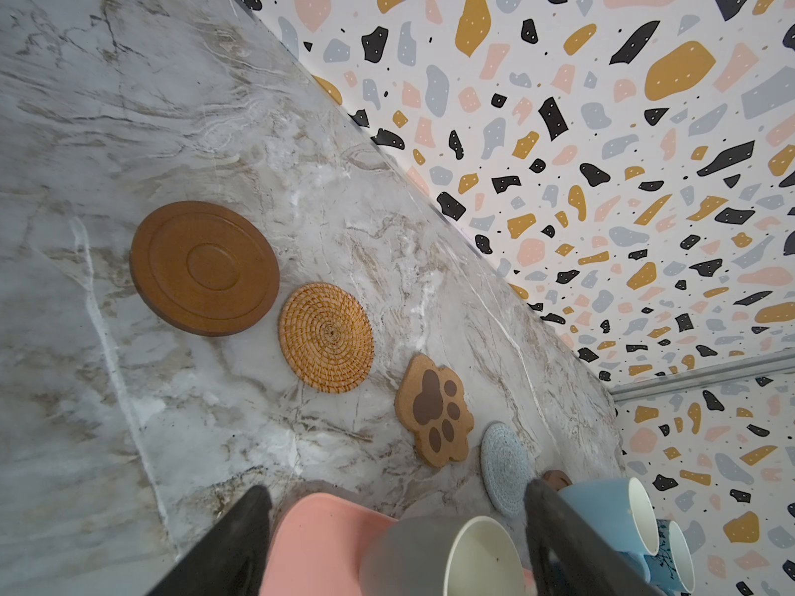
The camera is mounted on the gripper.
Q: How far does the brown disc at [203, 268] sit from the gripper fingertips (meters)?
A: approx 0.250 m
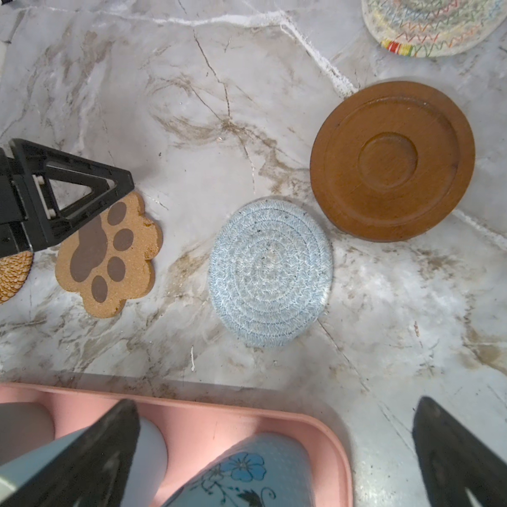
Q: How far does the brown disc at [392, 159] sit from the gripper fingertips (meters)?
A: approx 0.177 m
